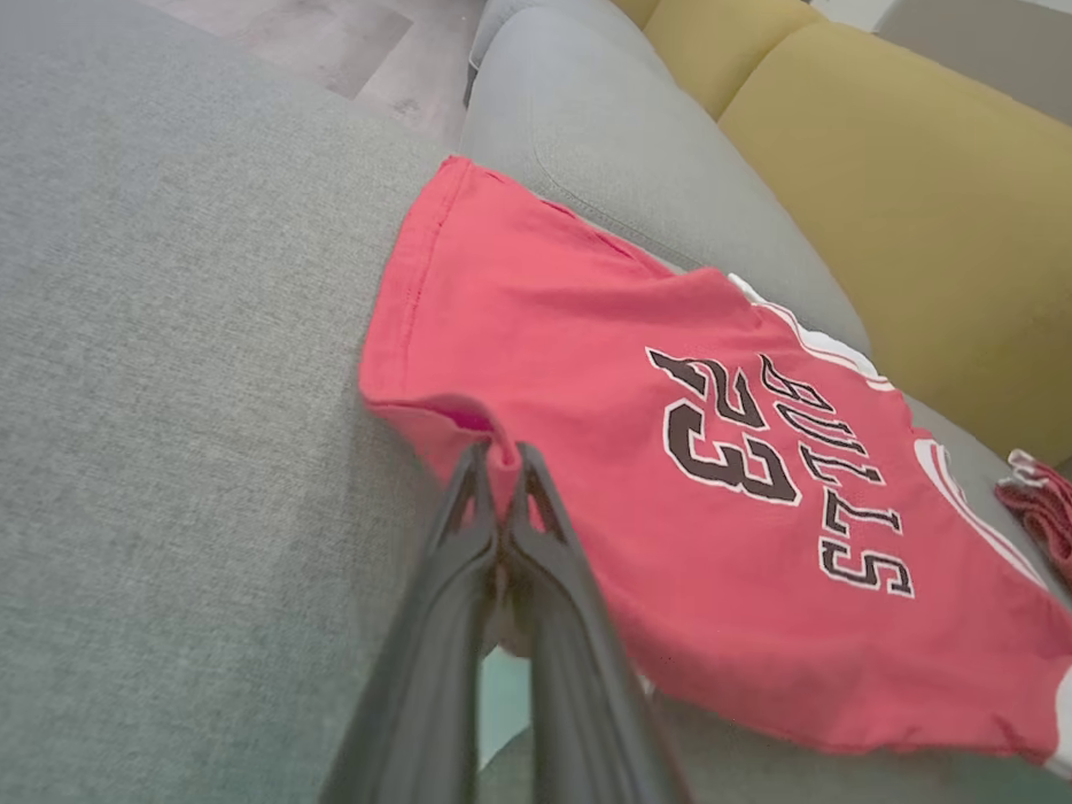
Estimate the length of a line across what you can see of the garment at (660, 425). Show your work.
Real span ≈ 35.0 cm
Edges: (422, 193), (998, 754)
Apparent span = √((998 - 422)² + (754 - 193)²) = 804 px
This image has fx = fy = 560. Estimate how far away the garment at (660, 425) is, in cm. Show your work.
Distance from the camera = focal length · real span / apparent span = 560 · 35.0 / 804 = 24.4 cm
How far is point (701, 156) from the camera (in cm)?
84.1
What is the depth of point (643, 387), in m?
0.26
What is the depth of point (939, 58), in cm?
128.6
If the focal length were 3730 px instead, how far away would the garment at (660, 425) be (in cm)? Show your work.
Distance from the camera = focal length · real span / apparent span = 3730 · 35.0 / 804 = 162.4 cm
